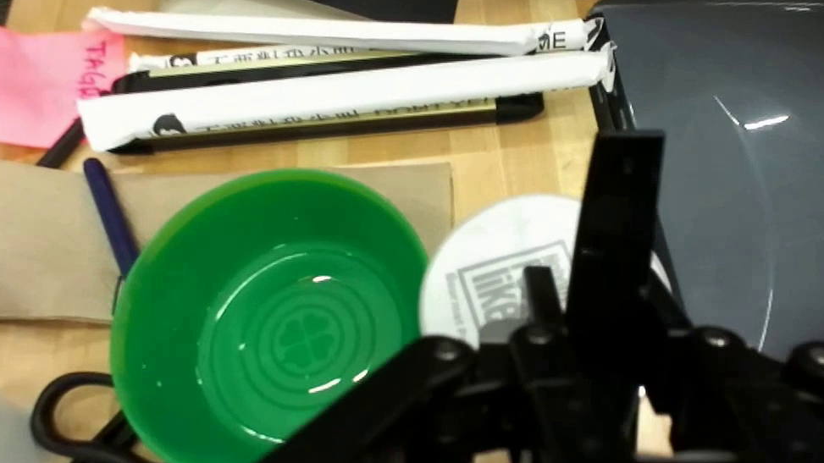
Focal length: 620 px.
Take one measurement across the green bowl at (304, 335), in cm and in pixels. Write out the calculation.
Actual span ≈ 11.9 cm
Opposite edges: (123, 411), (389, 202)
Span in pixels = sqrt((389 - 123)^2 + (411 - 202)^2) = 338 px
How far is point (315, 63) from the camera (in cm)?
32.4
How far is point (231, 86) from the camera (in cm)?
30.0
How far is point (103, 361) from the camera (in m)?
0.281
